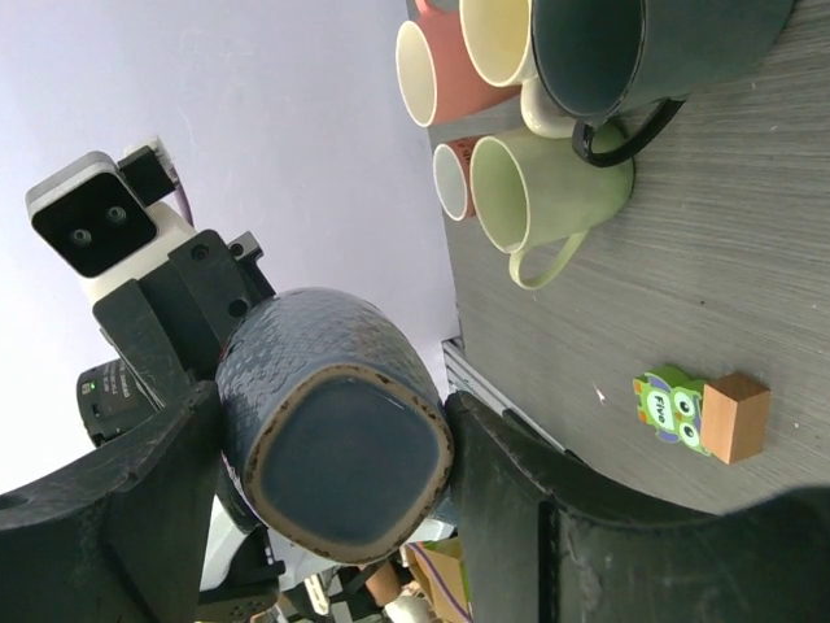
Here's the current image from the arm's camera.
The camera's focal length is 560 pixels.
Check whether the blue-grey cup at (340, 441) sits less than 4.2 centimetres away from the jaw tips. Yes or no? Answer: yes
